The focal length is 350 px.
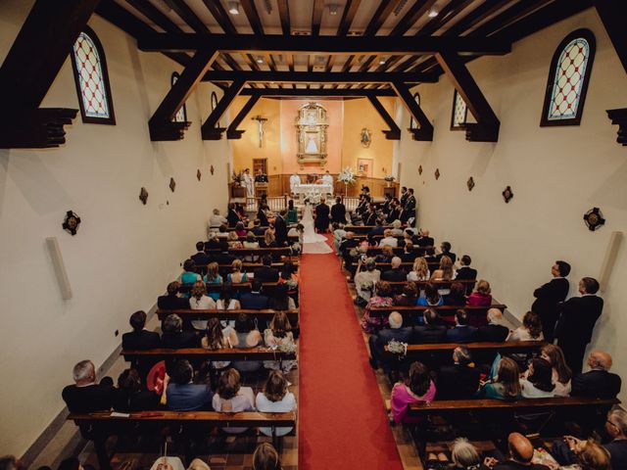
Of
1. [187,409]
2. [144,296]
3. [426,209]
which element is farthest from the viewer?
[426,209]

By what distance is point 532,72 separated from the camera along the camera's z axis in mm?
5613

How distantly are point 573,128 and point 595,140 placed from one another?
0.43m

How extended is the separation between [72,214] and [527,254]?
21.7 feet

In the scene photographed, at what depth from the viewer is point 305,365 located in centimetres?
498

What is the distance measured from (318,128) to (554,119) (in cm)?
1337

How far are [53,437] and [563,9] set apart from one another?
813 centimetres

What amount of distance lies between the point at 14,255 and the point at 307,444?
11.4ft

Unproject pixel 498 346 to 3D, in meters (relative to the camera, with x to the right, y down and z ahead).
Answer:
(2.15, 1.30, 4.08)

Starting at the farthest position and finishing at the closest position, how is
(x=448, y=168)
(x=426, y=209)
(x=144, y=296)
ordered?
1. (x=426, y=209)
2. (x=448, y=168)
3. (x=144, y=296)

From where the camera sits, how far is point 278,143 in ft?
58.4

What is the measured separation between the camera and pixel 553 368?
342 centimetres

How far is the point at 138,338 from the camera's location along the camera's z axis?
13.1 feet

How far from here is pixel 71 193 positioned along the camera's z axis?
167 inches

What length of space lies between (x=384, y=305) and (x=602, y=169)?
3215 mm

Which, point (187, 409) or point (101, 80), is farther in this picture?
point (101, 80)

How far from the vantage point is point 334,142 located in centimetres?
1798

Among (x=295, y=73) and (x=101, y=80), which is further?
(x=295, y=73)

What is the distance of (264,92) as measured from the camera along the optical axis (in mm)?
12820

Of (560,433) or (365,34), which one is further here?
(365,34)

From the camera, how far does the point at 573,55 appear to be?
4.81 metres

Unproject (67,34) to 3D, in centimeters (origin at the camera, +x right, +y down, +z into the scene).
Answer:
(-208, -169, 296)

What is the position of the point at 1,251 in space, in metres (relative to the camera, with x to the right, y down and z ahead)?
(-2.89, 0.15, 3.24)
